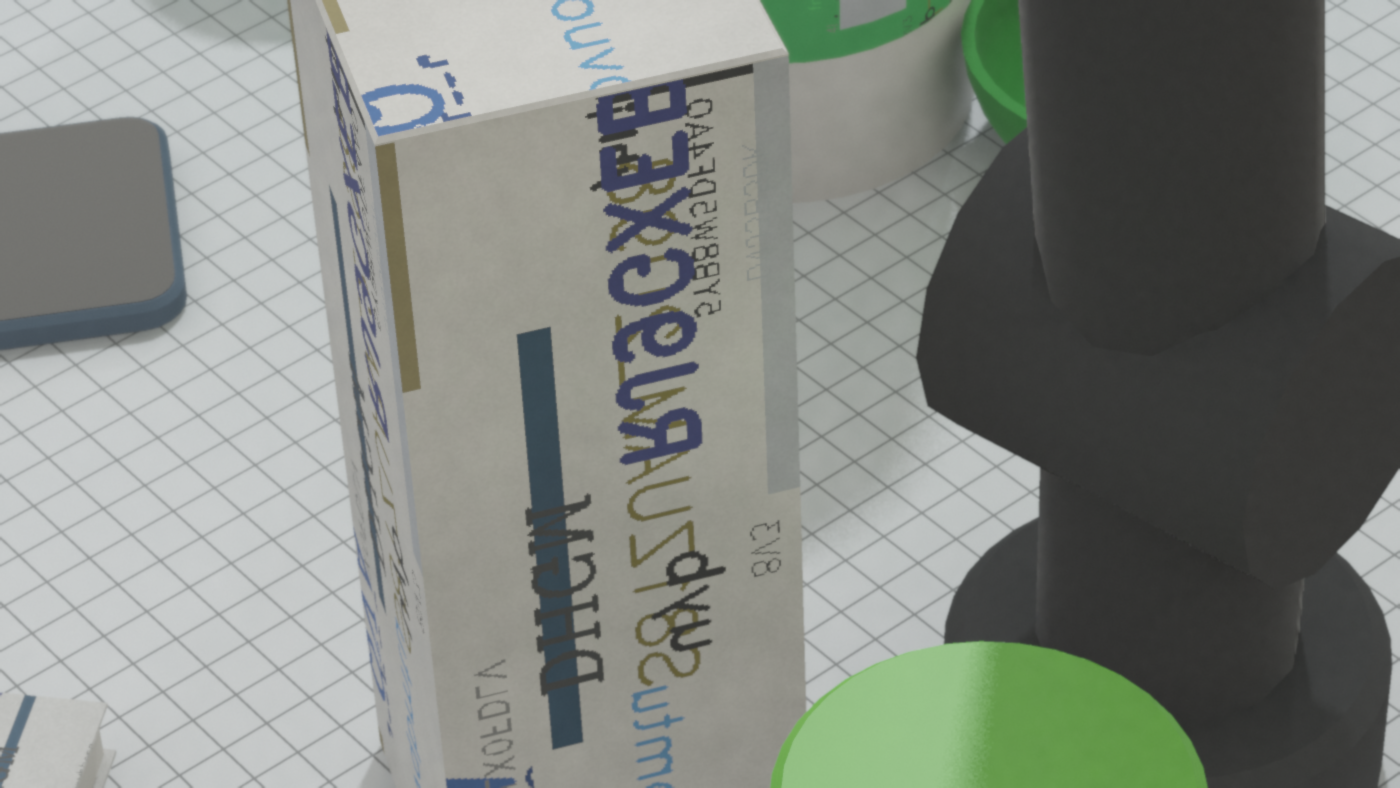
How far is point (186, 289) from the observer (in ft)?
3.091

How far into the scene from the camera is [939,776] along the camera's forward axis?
666 mm

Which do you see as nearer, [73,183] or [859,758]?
[859,758]

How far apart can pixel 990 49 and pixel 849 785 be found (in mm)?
334

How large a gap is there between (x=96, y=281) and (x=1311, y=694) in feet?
0.979

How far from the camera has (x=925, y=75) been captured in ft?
3.127

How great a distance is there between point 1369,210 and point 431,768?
0.963 feet

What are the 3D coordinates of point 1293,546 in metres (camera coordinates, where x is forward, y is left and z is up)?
(0.744, -0.105, -0.027)

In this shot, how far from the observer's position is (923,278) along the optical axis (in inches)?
37.01

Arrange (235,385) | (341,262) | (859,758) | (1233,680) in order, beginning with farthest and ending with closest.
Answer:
(235,385) → (1233,680) → (341,262) → (859,758)

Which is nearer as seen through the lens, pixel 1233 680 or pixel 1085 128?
pixel 1085 128

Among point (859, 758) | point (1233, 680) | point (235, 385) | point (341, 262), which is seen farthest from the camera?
point (235, 385)

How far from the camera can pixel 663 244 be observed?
685mm

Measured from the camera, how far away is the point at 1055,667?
0.683 meters

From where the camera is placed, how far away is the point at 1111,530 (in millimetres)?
761

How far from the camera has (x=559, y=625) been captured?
0.734 m

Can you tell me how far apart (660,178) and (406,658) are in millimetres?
130

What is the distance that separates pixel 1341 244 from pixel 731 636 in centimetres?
12.7

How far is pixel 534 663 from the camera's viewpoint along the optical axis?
73.8cm

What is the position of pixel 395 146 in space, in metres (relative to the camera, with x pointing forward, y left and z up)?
(0.656, 0.047, 0.038)

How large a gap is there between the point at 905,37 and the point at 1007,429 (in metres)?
0.206

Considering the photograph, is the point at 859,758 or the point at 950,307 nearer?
the point at 859,758

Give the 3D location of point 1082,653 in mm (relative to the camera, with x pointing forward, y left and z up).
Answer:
(787, -71, -48)
